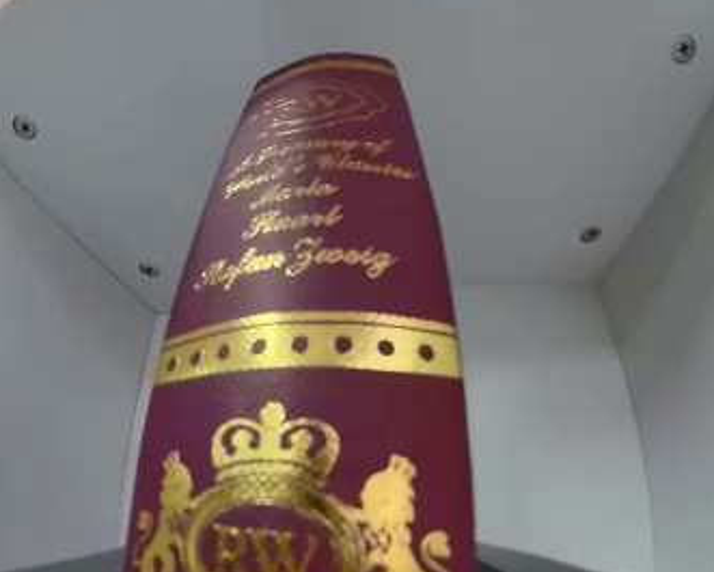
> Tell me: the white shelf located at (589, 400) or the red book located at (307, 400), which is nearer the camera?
the red book
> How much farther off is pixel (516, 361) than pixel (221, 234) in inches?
5.3 inches
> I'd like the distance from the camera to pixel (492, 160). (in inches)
6.7 inches
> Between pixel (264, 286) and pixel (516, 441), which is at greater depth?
pixel (516, 441)
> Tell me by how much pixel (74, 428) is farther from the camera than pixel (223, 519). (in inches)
4.0 inches
